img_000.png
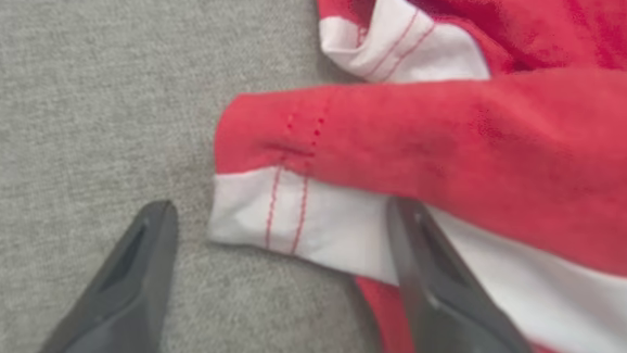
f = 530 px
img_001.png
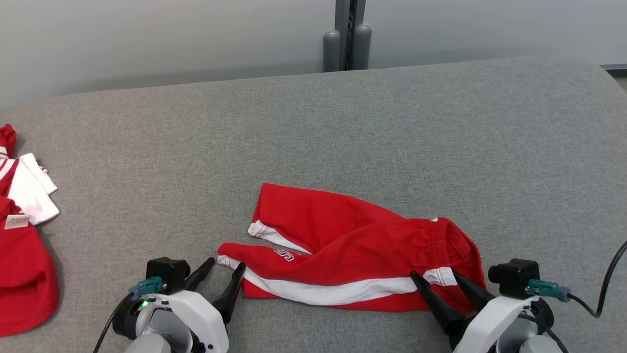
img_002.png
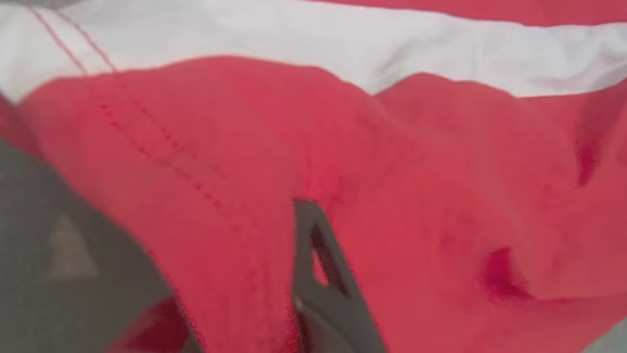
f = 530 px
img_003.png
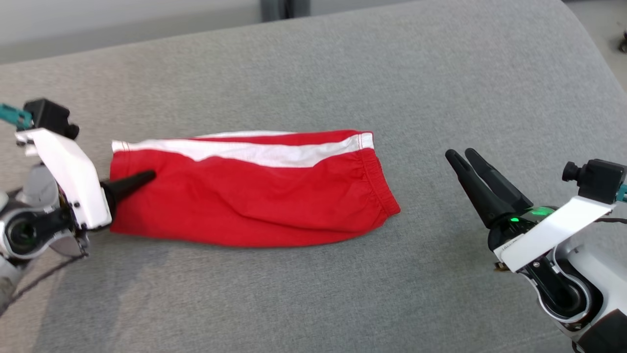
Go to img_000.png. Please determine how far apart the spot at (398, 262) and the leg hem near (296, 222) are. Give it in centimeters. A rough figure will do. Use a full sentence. The vector from the spot at (398, 262) to the leg hem near (296, 222) has a length of 2 centimetres.
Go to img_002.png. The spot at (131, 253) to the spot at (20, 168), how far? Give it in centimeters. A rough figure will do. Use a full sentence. The direct distance between the spot at (131, 253) and the spot at (20, 168) works out to 4 centimetres.
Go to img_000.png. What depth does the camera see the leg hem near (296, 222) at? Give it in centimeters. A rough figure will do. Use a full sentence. The z-distance from the camera to the leg hem near (296, 222) is 11 centimetres.
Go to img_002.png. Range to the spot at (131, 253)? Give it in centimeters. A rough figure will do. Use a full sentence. The spot at (131, 253) sits 15 centimetres from the camera.
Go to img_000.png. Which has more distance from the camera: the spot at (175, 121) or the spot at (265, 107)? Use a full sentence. In terms of distance to the camera, between the spot at (265, 107) and the spot at (175, 121) the larger belongs to the spot at (175, 121).
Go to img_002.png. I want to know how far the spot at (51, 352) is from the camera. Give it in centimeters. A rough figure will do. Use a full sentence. The depth of the spot at (51, 352) is 13 centimetres.
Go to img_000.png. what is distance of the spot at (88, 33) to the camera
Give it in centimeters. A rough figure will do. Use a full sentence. The spot at (88, 33) lies at roughly 12 centimetres from the camera.
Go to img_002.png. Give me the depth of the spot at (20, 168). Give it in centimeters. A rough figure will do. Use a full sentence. As far as I can tell, the spot at (20, 168) is 13 centimetres from the camera.
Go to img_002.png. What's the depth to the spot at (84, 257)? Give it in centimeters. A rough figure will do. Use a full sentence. From the lens, the spot at (84, 257) is about 14 centimetres away.
